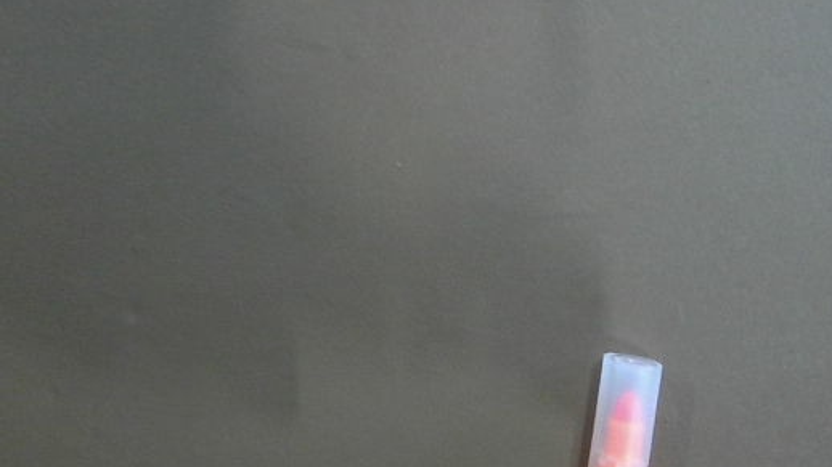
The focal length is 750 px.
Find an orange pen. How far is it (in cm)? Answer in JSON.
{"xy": [630, 379], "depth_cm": 19.9}
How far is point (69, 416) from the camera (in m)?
0.202
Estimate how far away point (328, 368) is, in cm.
20.4
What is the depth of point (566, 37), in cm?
21.0
